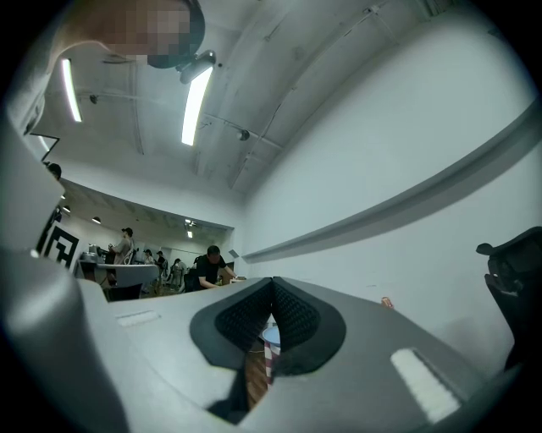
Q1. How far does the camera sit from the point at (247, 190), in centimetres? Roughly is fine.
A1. 318 cm or so.

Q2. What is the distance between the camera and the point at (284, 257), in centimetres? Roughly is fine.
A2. Its depth is about 157 cm.

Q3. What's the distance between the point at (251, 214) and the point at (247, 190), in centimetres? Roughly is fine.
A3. roughly 88 cm

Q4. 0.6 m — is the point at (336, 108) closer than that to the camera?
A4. No

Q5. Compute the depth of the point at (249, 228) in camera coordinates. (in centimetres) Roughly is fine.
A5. I'd say 246 cm.

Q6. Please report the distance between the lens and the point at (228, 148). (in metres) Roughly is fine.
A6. It's 2.21 m away.

